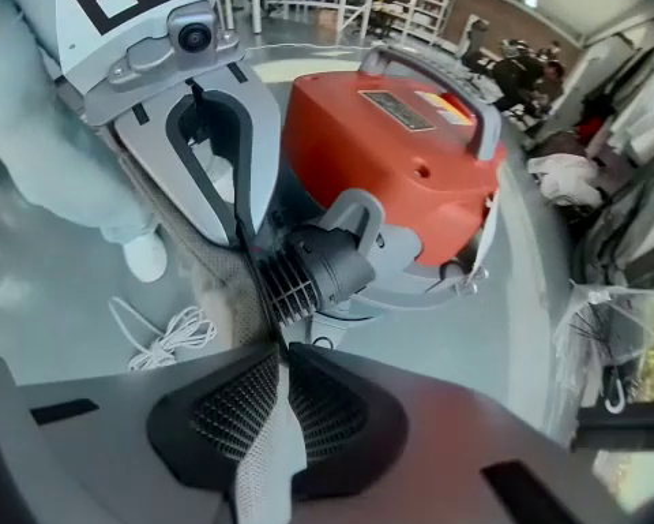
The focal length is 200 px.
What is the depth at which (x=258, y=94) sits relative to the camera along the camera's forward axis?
4.01 inches

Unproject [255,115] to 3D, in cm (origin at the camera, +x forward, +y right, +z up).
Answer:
(10.3, -4.1, 9.1)

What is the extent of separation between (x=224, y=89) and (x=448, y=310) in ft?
2.16

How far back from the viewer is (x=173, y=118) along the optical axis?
83mm

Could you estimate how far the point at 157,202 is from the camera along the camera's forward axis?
9.1 centimetres

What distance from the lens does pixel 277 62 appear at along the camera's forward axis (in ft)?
3.25

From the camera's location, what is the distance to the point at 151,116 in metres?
0.08

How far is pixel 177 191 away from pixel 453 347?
2.171 feet

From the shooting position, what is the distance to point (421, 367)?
19.26 inches

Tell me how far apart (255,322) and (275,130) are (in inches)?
4.65

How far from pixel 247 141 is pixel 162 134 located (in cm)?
5.2

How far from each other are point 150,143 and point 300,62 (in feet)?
5.30

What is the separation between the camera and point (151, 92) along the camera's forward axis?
7.0 centimetres

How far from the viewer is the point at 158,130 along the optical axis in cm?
8.0

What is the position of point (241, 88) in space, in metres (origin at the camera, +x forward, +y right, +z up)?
(0.097, -0.050, 0.111)

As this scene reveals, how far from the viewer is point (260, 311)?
4.49 inches

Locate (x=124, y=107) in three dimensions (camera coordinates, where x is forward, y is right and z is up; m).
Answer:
(0.065, -0.118, 0.093)
